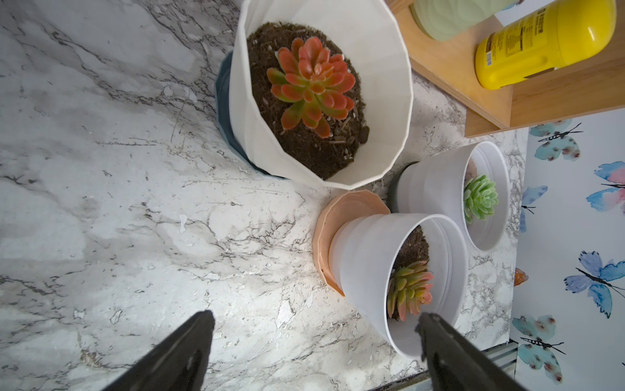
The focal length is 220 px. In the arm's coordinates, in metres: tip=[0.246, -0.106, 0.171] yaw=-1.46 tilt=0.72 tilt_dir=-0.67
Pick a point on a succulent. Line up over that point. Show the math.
Succulent: pixel (310, 81)
Spot straight below the gripper: (234, 252)
Offset right in the image ~ 0.025 m
Offset up in the image ~ 0.128 m
Image right, in the arm's axes = (cos(yaw), sin(yaw)) = (cos(-1.46), sin(-1.46)) = (0.111, -0.994)
Image up, in the arm's axes = (-sin(yaw), cos(yaw)) = (0.994, 0.111)
Move = offset right * image right + offset up * image up = 0.025 * (0.111, -0.994) + 0.128 * (0.994, 0.111) = (0.130, -0.011) m
Target = tip + move = (0.246, -0.106) + (0.130, -0.011) = (0.376, -0.117) m
Length of the move = sqrt(0.130**2 + (-0.011)**2) = 0.130 m
Lined up before the move (within 0.02 m)? 0.130 >= 0.02, so no
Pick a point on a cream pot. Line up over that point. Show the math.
Cream pot: pixel (378, 68)
Spot straight below the gripper: (234, 252)
Offset right in the image ~ 0.098 m
Offset up in the image ~ 0.161 m
Image right, in the arm's axes = (cos(yaw), sin(yaw)) = (cos(-1.46), sin(-1.46)) = (0.111, -0.994)
Image up, in the arm's axes = (-sin(yaw), cos(yaw)) = (0.994, 0.111)
Move = offset right * image right + offset up * image up = 0.098 * (0.111, -0.994) + 0.161 * (0.994, 0.111) = (0.171, -0.080) m
Target = tip + move = (0.246, -0.106) + (0.171, -0.080) = (0.417, -0.186) m
Length of the move = sqrt(0.171**2 + (-0.080)**2) = 0.189 m
Lined up before the move (within 0.02 m)? 0.189 >= 0.02, so no
